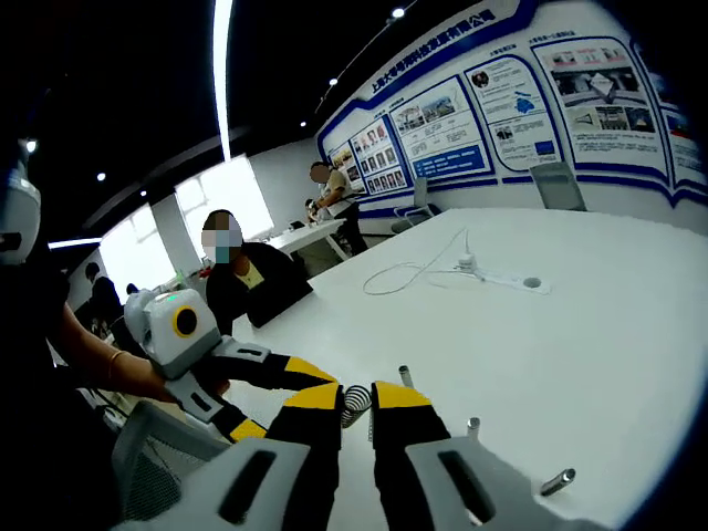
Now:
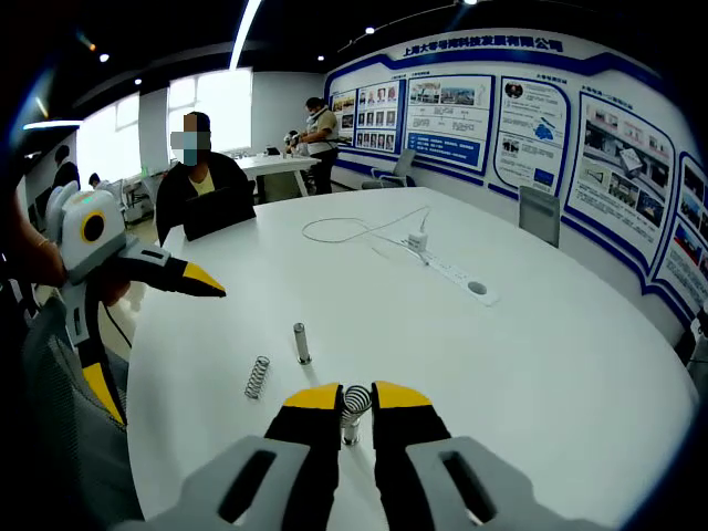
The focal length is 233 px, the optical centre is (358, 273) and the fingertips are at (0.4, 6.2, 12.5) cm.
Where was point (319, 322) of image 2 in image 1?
[417, 363]
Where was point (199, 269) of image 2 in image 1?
[302, 361]
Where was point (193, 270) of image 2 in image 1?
[295, 364]
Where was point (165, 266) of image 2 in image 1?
[264, 362]
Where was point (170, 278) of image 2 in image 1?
[272, 374]
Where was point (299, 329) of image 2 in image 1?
[403, 370]
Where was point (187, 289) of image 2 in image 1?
[291, 384]
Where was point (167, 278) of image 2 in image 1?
[269, 375]
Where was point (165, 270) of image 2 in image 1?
[265, 366]
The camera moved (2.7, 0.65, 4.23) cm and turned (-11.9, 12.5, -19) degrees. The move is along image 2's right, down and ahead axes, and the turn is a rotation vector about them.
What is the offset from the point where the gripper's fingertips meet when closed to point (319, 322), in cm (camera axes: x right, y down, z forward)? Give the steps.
Same point in image 1: (417, 363)
Lens distortion: too large to triangulate
Estimated depth ≈ 31.4 cm
Right of the camera ≈ -5.4 cm
Down from the camera ≈ 6.7 cm
Offset = (right, down, depth) - fingertips = (-5.4, 6.7, 31.4) - (0.4, 6.2, 12.5) = (-5.8, 0.5, 18.9) cm
Between the fingers? no
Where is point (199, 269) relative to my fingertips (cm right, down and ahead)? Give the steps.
Same point in image 1: (302, 361)
Lens distortion: too large to triangulate
Estimated depth ≈ 18.7 cm
Right of the camera ≈ -15.2 cm
Down from the camera ≈ -0.4 cm
Offset = (right, down, depth) - fingertips = (-15.2, -0.4, 18.7) - (0.4, 6.2, 12.5) = (-15.6, -6.6, 6.2) cm
Between the fingers? no
